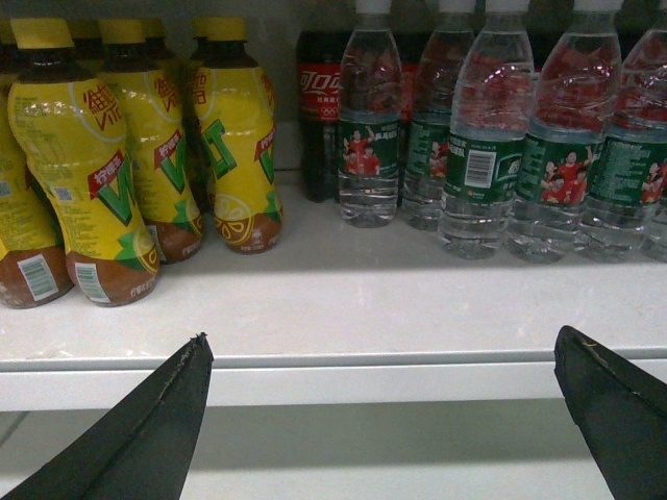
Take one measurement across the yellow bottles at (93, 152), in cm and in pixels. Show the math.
Real size ≈ 6.2 cm
Edge pixels: (34, 175), (125, 140)
Apparent size = √((125 − 34)² + (175 − 140)²) = 97 px
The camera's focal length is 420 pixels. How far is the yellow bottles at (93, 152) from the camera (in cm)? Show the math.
Depth = focal length × real size ÷ apparent size = 420 × 6.2 ÷ 97 = 26.8 cm
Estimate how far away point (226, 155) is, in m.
0.36
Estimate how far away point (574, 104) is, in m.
0.32
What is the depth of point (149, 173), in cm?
33.6
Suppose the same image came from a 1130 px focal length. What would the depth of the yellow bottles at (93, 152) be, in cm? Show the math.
Depth = focal length × real size ÷ apparent size = 1130 × 6.2 ÷ 97 = 72.2 cm
